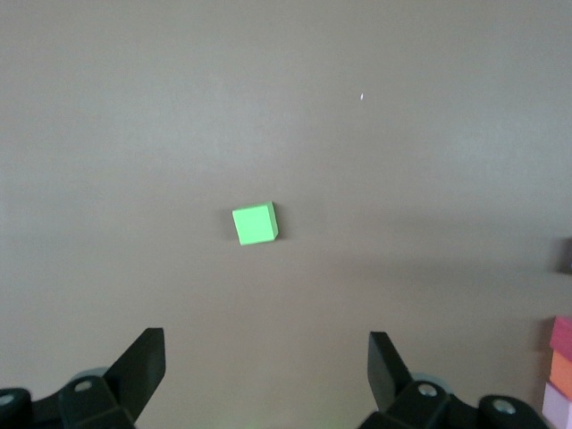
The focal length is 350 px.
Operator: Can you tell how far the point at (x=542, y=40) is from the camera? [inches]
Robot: 22.2 in
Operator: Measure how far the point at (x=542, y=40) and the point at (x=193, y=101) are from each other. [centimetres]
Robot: 59.6 cm
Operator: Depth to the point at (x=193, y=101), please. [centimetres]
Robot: 62.3 cm
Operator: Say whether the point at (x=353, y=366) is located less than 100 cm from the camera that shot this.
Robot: Yes
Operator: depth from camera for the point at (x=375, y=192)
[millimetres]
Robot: 619 mm
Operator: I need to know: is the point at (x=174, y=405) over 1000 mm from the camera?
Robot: No
